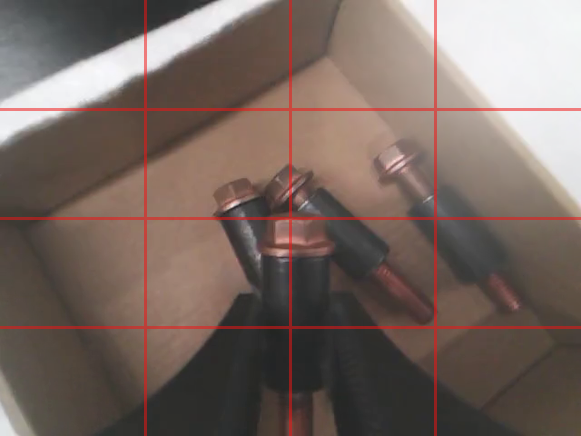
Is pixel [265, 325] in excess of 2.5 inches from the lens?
yes
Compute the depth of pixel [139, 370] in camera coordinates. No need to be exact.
approx. 7 inches
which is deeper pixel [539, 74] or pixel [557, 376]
pixel [539, 74]
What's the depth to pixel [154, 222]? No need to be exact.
approx. 7 inches
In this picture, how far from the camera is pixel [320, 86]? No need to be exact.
approx. 8 inches
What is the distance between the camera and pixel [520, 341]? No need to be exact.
approx. 7 inches
